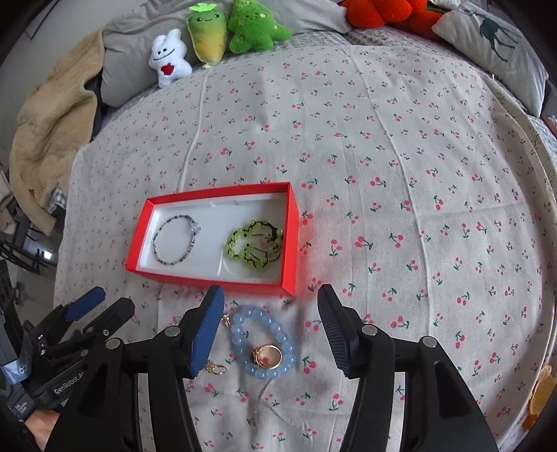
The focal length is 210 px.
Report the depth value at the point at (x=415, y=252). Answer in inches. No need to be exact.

7

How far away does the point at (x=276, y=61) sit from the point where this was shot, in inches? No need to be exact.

12

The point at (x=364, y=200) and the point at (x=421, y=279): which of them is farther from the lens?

point at (x=364, y=200)

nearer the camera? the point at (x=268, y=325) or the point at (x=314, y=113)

point at (x=268, y=325)

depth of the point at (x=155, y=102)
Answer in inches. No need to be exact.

14

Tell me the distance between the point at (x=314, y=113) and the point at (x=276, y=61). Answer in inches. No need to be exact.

6

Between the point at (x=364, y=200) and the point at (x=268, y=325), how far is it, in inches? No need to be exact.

6

